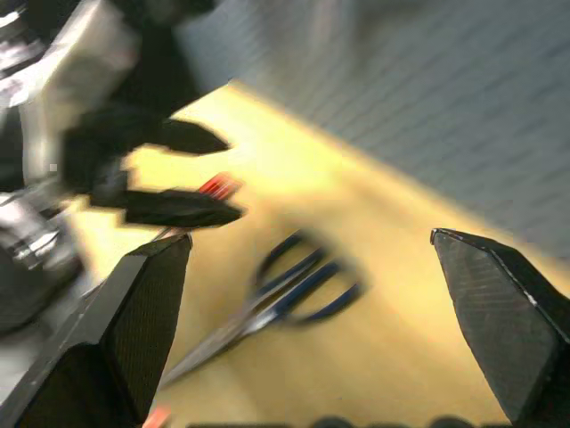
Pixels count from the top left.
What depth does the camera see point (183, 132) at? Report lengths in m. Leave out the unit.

0.256

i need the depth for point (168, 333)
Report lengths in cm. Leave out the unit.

8.6

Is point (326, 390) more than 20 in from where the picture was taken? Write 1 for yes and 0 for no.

0

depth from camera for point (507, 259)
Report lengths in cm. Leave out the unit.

7.5

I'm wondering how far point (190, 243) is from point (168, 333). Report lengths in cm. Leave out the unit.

3.1

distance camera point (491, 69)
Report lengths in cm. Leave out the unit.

21.6

